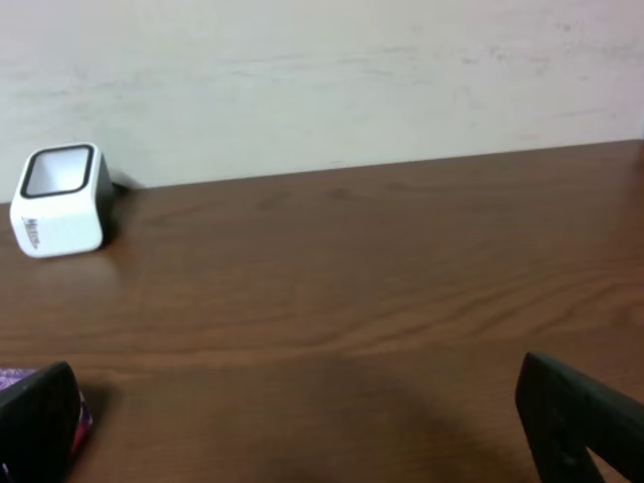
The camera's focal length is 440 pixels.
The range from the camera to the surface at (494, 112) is 24 inches.
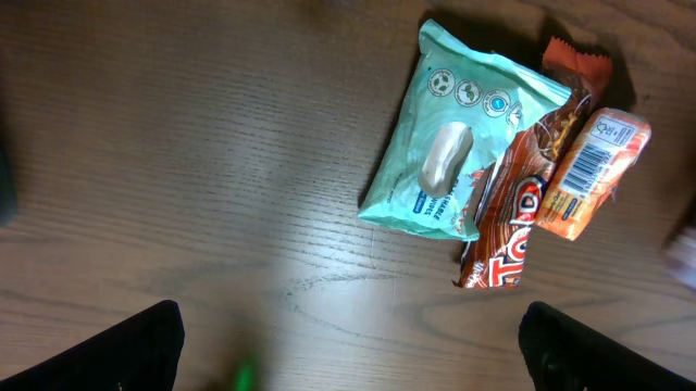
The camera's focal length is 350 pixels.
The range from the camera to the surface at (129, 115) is 8 inches.
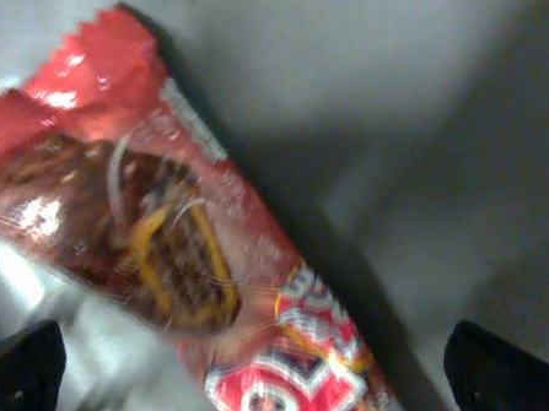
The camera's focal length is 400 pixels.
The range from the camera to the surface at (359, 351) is 4 inches.
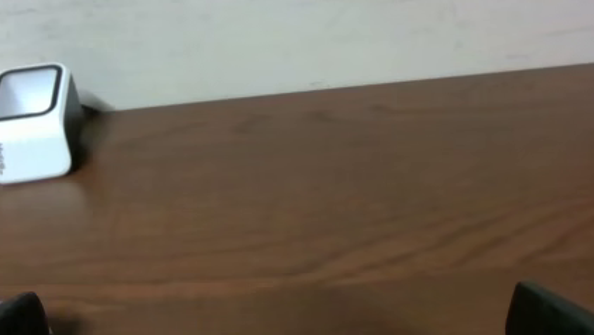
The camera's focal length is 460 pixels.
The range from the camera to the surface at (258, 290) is 13 inches.
